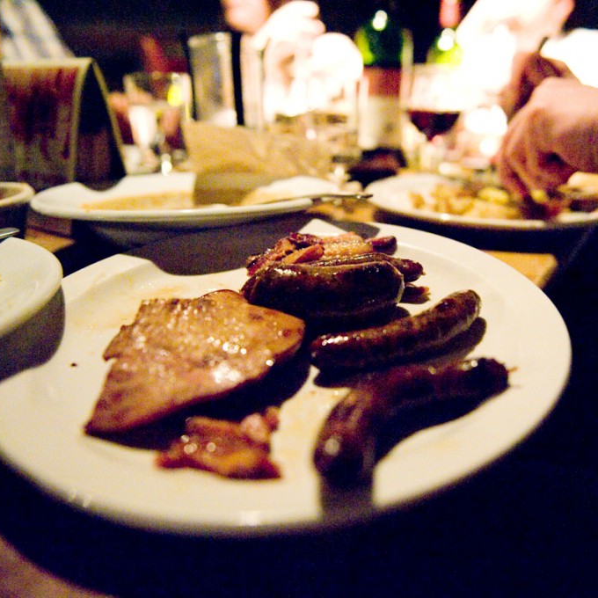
The depth of the spot at (x=580, y=453) is 55 centimetres.
Out of the menu card stand at (x=63, y=122) and the browned sausage link at (x=390, y=400), closest to the camera is the browned sausage link.
Measured from the camera, the piece of bacon at (x=226, y=447) is 22 centimetres away.
Judging by eye, the cooked meat portion at (x=188, y=357) is 26 centimetres from the camera.
Measured in 3D, the distance from the browned sausage link at (x=390, y=400) to the piece of bacon at (x=226, y=447) is 7 centimetres.
The spot at (x=594, y=489) is more remote from the camera than the spot at (x=278, y=275) by 10 centimetres.
